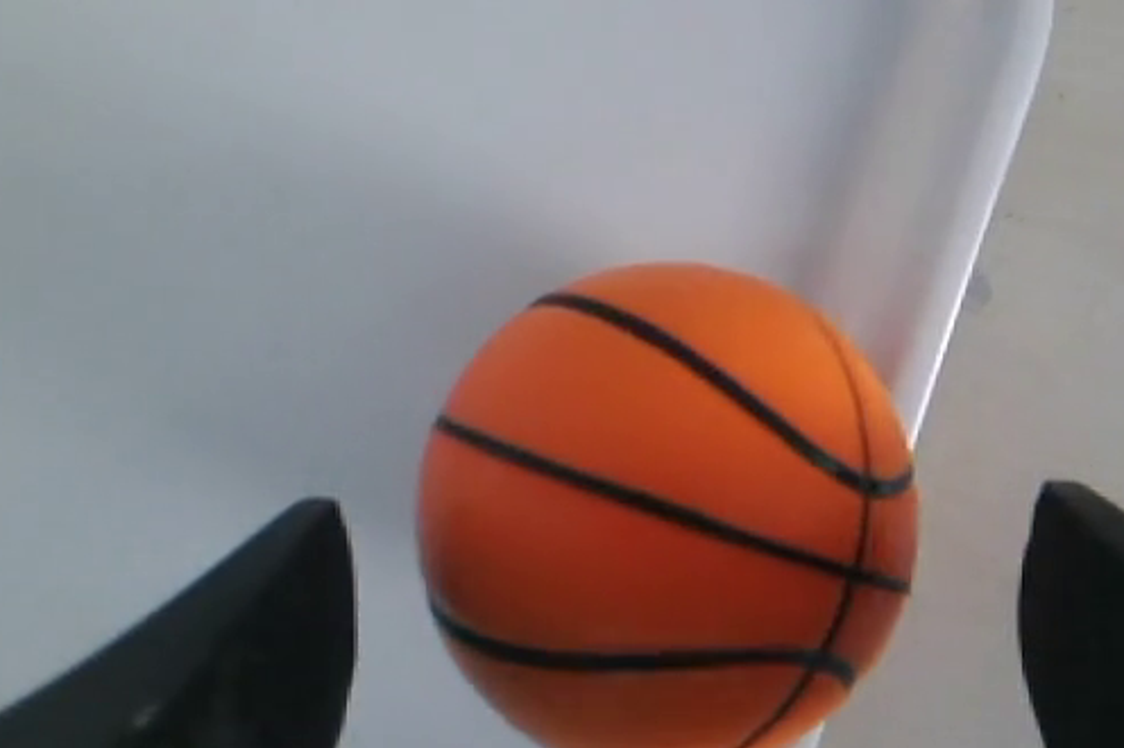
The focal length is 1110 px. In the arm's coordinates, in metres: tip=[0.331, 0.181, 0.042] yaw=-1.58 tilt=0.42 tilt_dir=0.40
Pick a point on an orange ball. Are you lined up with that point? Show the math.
Orange ball: at (669, 497)
Going straight down, the gripper lands at: (683, 573)
Offset right in the image ≈ 0.000 m
Offset up in the image ≈ 0.010 m
Image right, in the arm's axes = (cos(yaw), sin(yaw)) = (cos(-1.58), sin(-1.58)) = (-0.009, -1.000)
Image up, in the arm's axes = (-sin(yaw), cos(yaw)) = (1.000, -0.009)
Move = offset right · image right + offset up · image up = 0.000 · (-0.009, -1.000) + 0.010 · (1.000, -0.009) = (0.010, 0.000) m
Goal = tip + move = (0.331, 0.181) + (0.010, 0.000) = (0.341, 0.181) m
Length of the move = √(0.010² + 0.000²) = 0.010 m
Lined up (within 0.02 m)? 0.010 < 0.02, so yes
